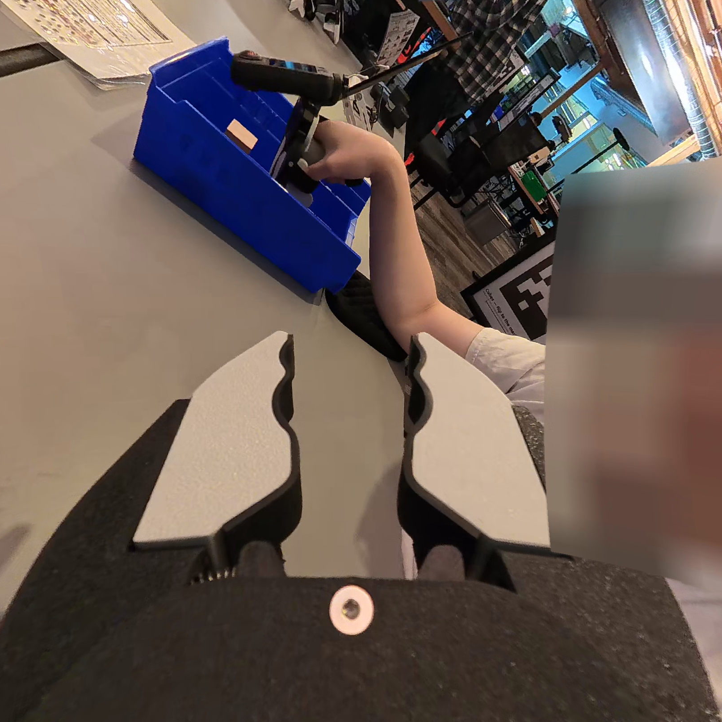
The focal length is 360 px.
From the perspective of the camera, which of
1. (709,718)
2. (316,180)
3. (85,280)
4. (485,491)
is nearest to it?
(709,718)

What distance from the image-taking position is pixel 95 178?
1.174ft

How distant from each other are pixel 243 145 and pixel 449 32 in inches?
60.60

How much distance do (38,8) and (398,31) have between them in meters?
2.67

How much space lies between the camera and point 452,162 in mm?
2404

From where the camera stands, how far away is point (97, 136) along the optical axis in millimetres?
382

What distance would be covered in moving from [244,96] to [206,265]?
0.29 metres

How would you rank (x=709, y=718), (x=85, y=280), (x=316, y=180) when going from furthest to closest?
(x=316, y=180)
(x=85, y=280)
(x=709, y=718)

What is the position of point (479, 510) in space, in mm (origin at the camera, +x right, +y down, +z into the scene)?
(22, 28, 68)

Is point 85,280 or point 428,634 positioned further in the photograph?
point 85,280

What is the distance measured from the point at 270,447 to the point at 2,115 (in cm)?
45.6

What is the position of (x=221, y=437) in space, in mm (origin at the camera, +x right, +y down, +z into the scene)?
(-31, 17, 81)

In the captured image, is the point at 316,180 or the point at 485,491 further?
the point at 316,180

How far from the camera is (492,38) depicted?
169.2 centimetres

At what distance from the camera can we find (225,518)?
0.06 meters

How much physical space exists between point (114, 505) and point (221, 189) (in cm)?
43.1

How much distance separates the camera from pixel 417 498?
0.232 feet

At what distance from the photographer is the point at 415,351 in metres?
0.12

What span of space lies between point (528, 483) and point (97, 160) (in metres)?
0.48

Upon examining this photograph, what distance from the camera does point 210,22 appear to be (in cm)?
74.3

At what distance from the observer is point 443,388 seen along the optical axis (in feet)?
0.33

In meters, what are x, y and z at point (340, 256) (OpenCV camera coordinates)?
(-0.026, -0.133, 0.461)
